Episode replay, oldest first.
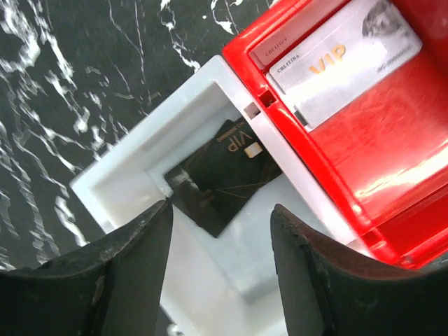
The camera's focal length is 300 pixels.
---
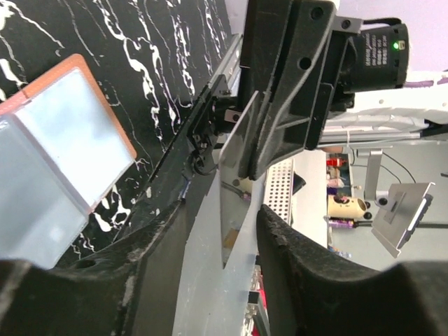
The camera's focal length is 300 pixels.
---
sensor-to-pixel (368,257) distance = 276.7 centimetres
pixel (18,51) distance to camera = 19.7 centimetres
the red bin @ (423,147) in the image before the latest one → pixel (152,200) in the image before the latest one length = 20.4 centimetres
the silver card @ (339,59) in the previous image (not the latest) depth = 21.1 centimetres
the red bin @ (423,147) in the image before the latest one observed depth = 21.2 centimetres
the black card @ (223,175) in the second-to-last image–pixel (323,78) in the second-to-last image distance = 10.3 centimetres
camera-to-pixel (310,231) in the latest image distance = 263.2 centimetres
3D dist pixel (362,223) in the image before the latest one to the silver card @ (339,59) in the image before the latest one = 11.9 centimetres
